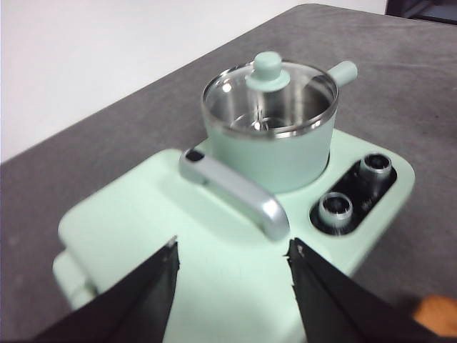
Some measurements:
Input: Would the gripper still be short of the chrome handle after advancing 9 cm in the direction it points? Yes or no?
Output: Yes
